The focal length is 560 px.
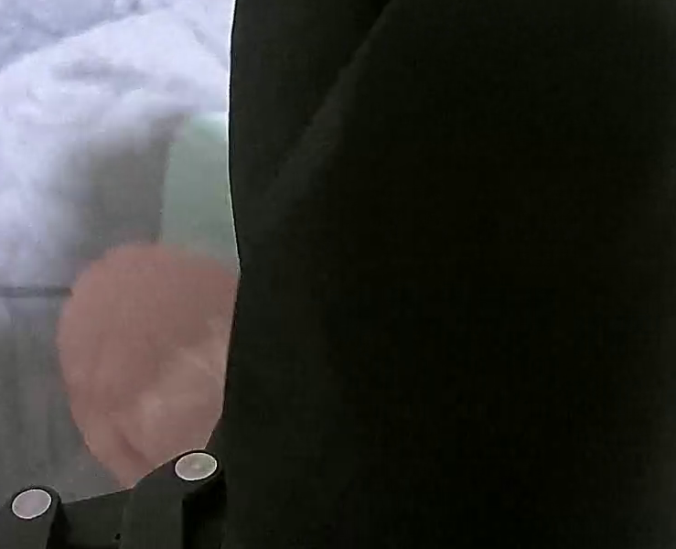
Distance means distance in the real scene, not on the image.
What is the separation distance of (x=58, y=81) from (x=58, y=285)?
139 millimetres

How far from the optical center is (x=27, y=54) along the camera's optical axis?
1.018 feet

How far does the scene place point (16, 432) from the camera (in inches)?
8.87

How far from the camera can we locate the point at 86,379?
0.840 ft

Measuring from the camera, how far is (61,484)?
0.228 meters

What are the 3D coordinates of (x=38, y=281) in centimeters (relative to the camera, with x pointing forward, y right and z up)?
(26.3, -15.4, -0.7)

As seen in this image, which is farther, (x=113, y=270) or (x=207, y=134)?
(x=207, y=134)

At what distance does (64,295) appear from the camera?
0.267 meters

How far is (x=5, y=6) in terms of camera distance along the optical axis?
0.311 metres

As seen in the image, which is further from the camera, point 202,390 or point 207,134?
point 207,134

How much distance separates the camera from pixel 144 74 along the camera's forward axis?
0.353 metres

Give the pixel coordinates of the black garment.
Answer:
(532,226)

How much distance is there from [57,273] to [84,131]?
0.095m

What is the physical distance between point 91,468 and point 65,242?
0.385ft

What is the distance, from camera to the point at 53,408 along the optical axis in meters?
0.241

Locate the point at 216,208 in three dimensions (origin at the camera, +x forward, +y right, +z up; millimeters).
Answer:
(339, -75, 39)

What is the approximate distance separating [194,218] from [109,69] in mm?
123
